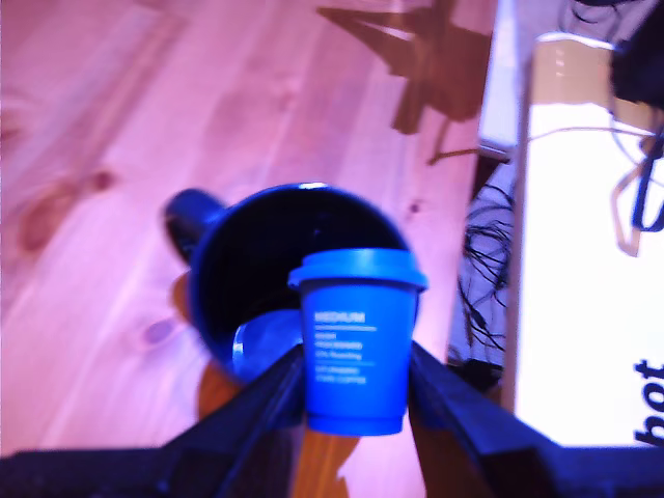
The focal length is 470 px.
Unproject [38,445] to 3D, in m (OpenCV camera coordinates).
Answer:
(-0.133, 0.090, 0.215)

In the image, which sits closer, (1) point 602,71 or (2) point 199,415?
(2) point 199,415

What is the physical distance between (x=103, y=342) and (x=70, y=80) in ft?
0.600

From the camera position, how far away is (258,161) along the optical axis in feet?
0.987

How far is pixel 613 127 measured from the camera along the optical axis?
335mm

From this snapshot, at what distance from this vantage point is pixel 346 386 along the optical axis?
0.104 meters

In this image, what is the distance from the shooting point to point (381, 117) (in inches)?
13.02

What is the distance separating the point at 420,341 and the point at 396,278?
16.6cm

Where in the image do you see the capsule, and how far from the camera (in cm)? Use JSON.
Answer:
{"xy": [356, 337], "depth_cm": 10.4}

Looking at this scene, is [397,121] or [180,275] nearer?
[180,275]

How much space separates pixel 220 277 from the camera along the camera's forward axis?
0.625 ft

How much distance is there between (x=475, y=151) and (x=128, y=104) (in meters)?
0.235

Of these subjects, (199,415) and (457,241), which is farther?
(457,241)

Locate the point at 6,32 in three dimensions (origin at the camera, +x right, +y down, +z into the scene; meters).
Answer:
(-0.223, -0.149, 0.323)

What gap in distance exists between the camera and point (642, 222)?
0.980ft

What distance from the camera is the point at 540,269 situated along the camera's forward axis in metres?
0.275

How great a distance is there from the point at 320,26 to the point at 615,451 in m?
0.369

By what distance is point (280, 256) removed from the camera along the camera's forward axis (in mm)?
221
